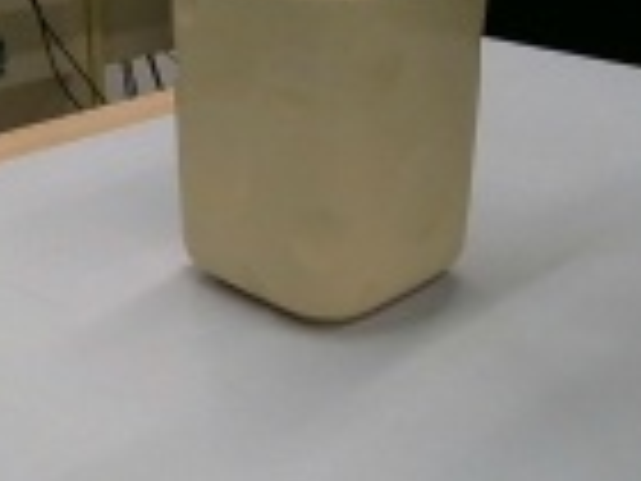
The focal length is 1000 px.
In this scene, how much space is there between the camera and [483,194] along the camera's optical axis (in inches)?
17.22

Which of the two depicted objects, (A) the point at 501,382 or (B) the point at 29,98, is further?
(B) the point at 29,98

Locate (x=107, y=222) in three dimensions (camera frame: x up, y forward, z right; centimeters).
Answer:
(0.8, 40.2, -8.8)

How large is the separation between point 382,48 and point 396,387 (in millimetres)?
99

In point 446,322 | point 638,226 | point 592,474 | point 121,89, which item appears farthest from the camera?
point 121,89

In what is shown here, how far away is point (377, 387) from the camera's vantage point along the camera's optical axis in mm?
297

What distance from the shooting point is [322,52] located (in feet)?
0.930

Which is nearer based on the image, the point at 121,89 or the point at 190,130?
the point at 190,130

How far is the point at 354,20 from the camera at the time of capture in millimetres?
280

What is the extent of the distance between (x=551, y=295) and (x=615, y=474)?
0.098m

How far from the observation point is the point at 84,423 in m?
0.275

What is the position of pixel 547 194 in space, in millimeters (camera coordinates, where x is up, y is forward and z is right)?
(20, 438, 96)

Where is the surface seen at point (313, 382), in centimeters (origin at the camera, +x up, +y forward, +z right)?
(-4.2, 29.7, -0.3)

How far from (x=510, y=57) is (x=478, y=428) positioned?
42.2 cm

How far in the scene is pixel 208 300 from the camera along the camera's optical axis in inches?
13.52

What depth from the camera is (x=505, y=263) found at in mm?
375

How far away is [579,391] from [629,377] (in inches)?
0.69

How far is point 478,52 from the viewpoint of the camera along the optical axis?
32.6 centimetres

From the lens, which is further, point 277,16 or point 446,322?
point 446,322

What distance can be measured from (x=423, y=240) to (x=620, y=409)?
83 millimetres

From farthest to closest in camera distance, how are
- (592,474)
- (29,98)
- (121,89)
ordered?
(121,89) → (29,98) → (592,474)

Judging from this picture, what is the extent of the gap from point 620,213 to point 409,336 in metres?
0.142

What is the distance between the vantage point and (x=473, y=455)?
268mm
